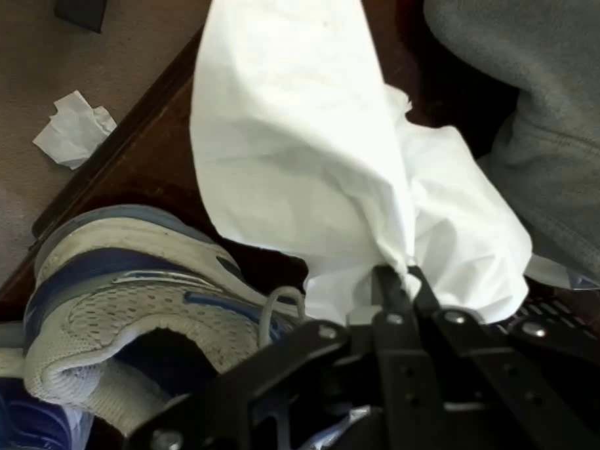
How far away from the viewer does the shoe at (145, 322) sit? Give it in millimeters. No need to be exact. Return JSON. -> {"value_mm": 210}
How far away from the viewer does the white napkin at (81, 125) sit? Give it in millimeters. No need to be exact. Return JSON. -> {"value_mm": 1014}
How much does the white napkin at (81, 125) measure along its longest side? Give it in millimeters. No need to be exact. Return JSON. -> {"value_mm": 141}
